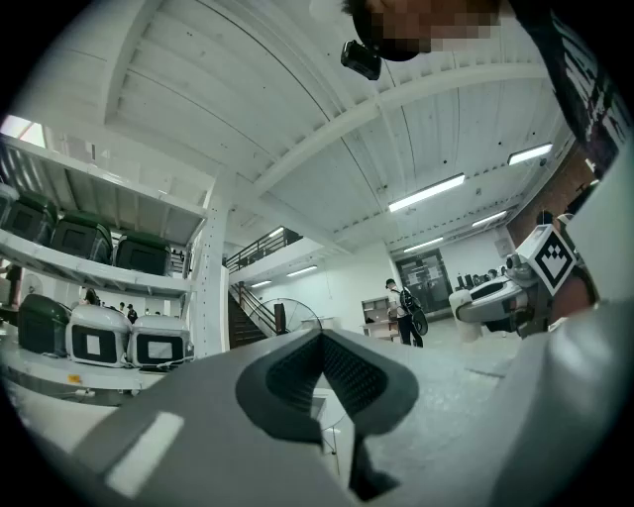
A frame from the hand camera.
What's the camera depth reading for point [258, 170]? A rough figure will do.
approximately 157 cm

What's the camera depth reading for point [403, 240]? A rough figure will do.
approximately 412 cm

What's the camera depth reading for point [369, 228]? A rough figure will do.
approximately 289 cm

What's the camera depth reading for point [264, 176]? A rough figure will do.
approximately 160 cm

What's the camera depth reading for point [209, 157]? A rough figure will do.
approximately 124 cm

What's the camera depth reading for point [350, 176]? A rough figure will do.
approximately 185 cm

